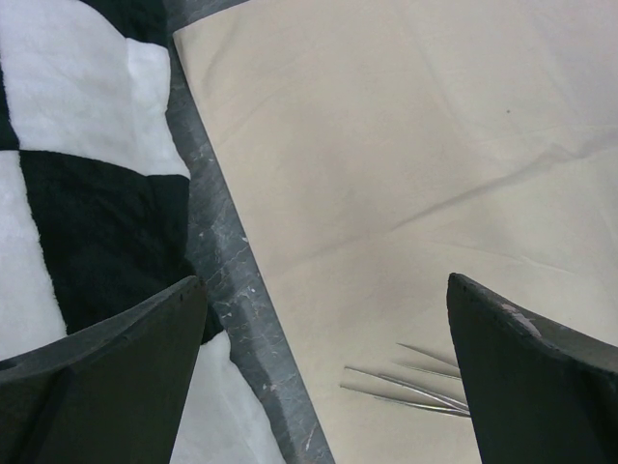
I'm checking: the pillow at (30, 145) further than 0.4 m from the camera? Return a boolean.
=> False
